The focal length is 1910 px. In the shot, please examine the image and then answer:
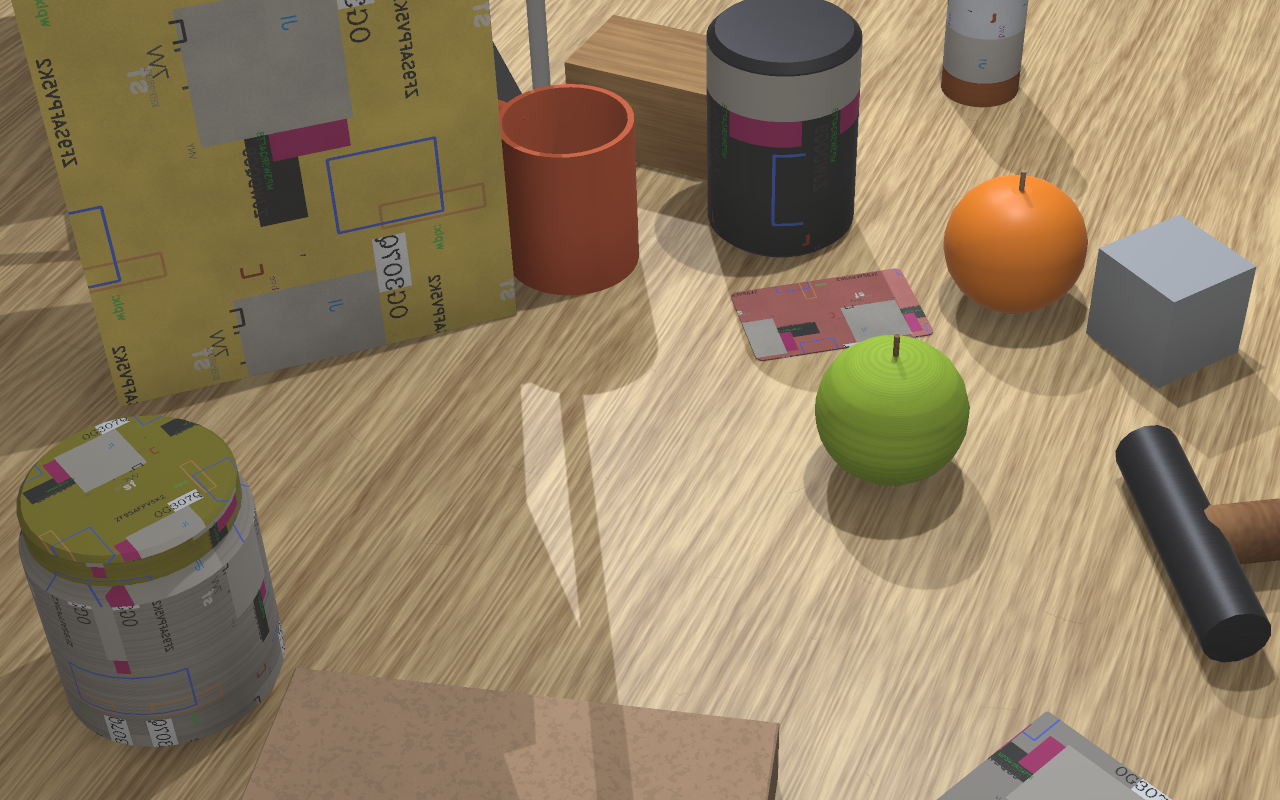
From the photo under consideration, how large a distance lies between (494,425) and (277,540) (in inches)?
4.43

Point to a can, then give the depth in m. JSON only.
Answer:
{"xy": [782, 124], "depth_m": 0.893}

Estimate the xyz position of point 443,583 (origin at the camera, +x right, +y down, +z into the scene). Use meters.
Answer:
(-0.080, 0.075, 0.780)

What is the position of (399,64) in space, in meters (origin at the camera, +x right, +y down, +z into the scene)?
(-0.103, -0.143, 0.813)

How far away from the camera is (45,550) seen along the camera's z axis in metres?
0.659

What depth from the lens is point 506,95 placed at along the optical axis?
3.420 ft

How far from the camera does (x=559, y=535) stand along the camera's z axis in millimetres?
799

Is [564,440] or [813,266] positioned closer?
[564,440]

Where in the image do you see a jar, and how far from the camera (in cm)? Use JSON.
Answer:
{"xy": [150, 580], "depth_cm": 66.2}

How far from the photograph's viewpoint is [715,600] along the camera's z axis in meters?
0.768

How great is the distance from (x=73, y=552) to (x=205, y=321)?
0.222m

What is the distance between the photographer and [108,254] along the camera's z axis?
2.696 feet

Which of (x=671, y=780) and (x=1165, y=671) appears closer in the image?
(x=671, y=780)

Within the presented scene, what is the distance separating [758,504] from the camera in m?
0.810

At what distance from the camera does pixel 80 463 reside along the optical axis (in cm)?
69.1

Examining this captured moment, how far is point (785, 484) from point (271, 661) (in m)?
0.232

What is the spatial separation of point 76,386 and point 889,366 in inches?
14.89

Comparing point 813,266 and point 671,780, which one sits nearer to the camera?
point 671,780

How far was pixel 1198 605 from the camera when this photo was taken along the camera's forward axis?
2.397 feet
